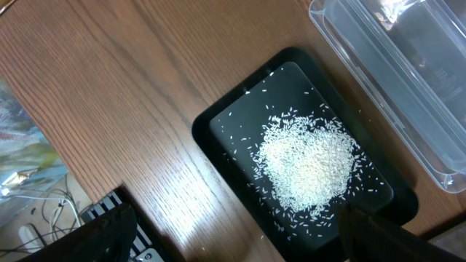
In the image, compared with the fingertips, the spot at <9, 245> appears lower.
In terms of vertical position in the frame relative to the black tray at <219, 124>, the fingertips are further down.
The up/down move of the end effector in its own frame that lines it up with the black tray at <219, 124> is 7.5 cm down.
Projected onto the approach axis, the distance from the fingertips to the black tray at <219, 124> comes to 25.5 cm.
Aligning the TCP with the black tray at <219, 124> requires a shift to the left.
